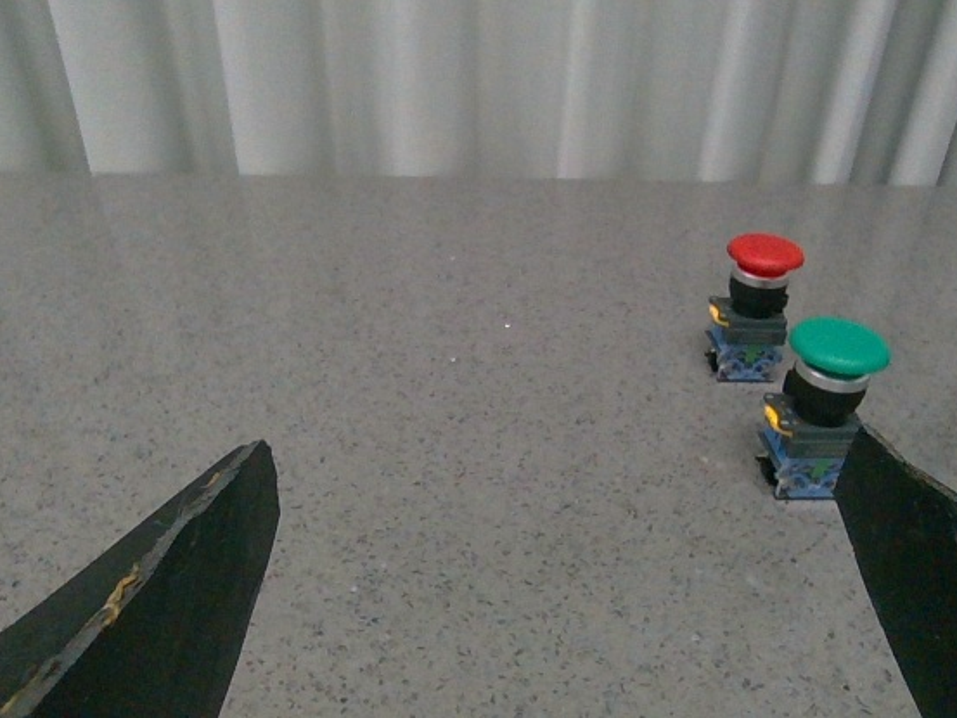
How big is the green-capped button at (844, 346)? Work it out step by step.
Actual size ~ 3.6 cm
Opposite edges: (791, 346), (886, 346)
Size in the image = 886 - 791 = 95 px
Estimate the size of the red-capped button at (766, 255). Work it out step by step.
Actual size ~ 3.6 cm
Opposite edges: (731, 255), (803, 255)
Size in the image = 803 - 731 = 72 px
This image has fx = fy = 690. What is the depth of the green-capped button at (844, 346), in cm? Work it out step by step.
Depth = focal length * actual size / size in the image = 690 * 3.6 / 95 = 26.1 cm
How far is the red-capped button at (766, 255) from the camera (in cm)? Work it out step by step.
Depth = focal length * actual size / size in the image = 690 * 3.6 / 72 = 34.5 cm
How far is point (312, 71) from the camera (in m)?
0.65
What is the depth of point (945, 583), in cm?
7.9
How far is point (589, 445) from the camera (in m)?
0.33
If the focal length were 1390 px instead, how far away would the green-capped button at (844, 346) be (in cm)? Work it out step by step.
Depth = focal length * actual size / size in the image = 1390 * 3.6 / 95 = 52.7 cm
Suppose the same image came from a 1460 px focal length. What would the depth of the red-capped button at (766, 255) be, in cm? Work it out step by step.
Depth = focal length * actual size / size in the image = 1460 * 3.6 / 72 = 73.0 cm
